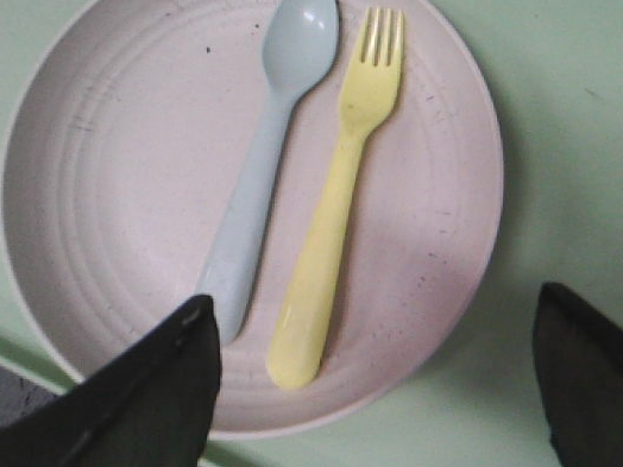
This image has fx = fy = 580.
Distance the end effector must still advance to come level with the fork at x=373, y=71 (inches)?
~6.3 in

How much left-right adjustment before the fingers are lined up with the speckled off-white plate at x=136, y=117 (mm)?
left 110 mm

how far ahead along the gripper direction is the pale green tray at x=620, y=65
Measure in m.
~0.171 m

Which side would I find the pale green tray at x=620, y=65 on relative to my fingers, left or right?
right

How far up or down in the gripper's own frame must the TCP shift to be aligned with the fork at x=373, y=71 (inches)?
up 0.9 in

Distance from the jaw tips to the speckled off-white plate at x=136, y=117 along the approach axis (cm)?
~15.4 cm

